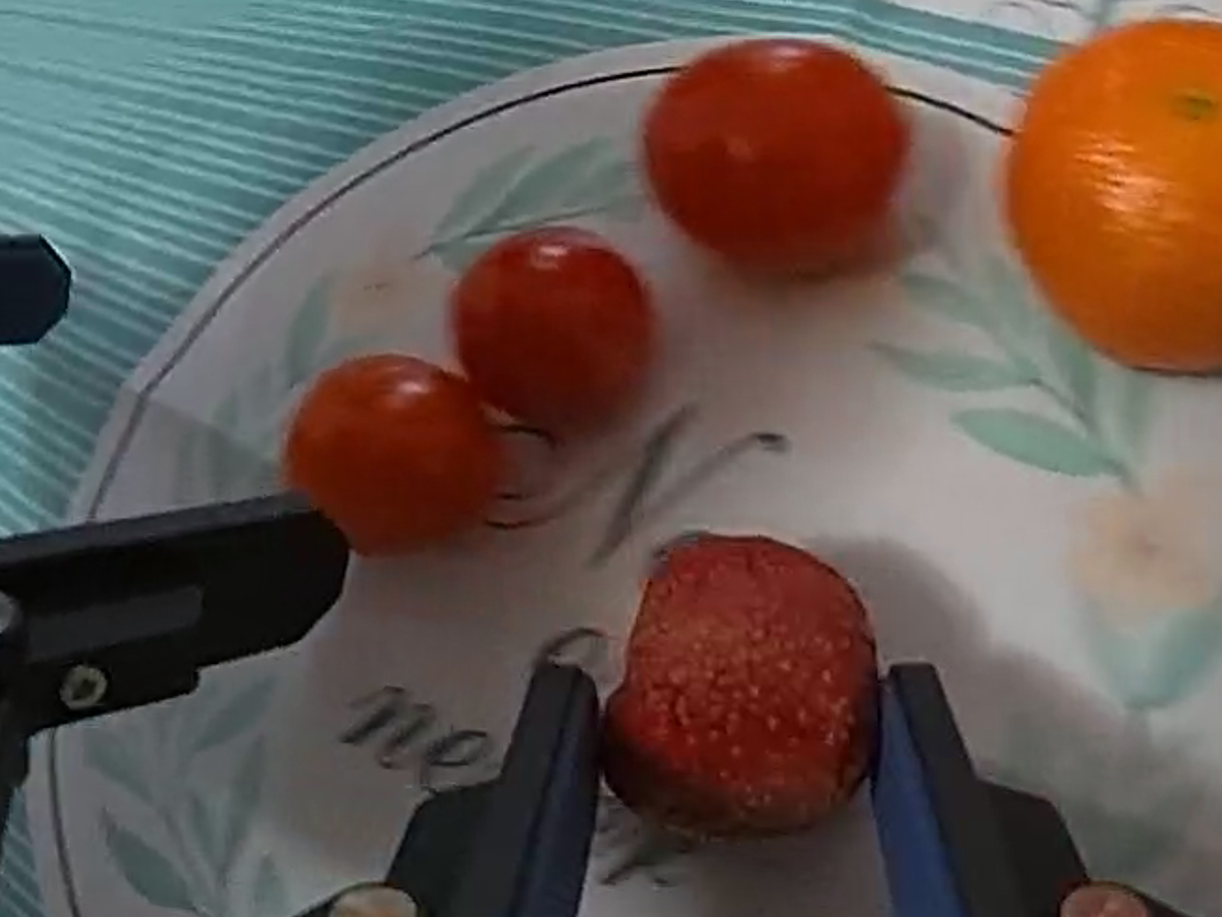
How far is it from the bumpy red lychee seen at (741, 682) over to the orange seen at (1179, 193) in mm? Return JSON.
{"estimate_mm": 72}

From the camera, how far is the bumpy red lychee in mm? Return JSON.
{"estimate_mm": 110}

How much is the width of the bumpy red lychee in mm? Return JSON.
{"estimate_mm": 26}

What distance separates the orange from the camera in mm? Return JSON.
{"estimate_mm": 121}

